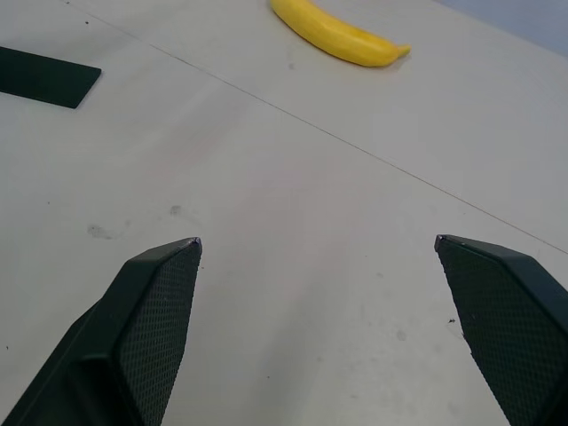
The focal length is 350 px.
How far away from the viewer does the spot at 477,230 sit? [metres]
It's 0.289 metres away.

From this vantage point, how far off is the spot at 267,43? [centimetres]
Roughly 39.8 centimetres.

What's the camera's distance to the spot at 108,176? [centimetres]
25.4 centimetres from the camera.

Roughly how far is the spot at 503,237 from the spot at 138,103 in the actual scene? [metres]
Straight line: 0.332 metres.

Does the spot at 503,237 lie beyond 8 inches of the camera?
yep

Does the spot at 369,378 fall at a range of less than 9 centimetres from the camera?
nope

